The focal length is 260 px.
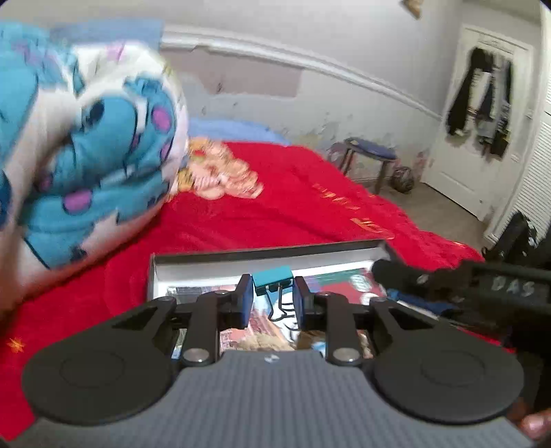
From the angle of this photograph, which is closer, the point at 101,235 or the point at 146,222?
the point at 101,235

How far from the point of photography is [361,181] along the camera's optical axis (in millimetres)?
1936

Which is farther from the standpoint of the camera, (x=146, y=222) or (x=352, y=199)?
(x=352, y=199)

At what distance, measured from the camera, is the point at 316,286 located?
0.993 feet

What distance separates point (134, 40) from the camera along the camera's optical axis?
2.269ft

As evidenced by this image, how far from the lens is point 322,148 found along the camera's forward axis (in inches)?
60.47

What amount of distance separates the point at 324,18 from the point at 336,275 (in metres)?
1.35

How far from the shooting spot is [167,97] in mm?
300

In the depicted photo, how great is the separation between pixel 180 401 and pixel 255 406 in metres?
0.02

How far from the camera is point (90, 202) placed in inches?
9.14

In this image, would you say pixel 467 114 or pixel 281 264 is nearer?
pixel 281 264

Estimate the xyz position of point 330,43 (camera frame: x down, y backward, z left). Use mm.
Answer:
(-958, -1137, -320)

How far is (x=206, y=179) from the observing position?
479mm

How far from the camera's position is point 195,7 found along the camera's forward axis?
28.86 inches

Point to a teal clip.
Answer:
(272, 275)

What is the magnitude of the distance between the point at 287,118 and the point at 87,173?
1.19m

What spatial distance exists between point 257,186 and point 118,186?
28.3cm

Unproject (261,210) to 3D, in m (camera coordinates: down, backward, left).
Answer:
(-0.014, -0.425, 0.016)
